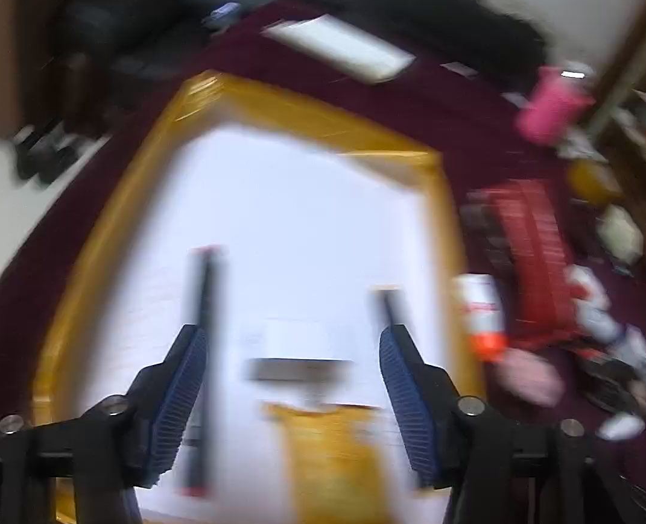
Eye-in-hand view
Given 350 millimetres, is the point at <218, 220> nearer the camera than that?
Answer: Yes
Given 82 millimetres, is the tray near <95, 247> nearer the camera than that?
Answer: No
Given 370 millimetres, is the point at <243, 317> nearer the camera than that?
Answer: Yes
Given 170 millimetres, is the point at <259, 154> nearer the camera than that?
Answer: No
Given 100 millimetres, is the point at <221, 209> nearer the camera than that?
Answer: No
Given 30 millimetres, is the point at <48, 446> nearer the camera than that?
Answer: No
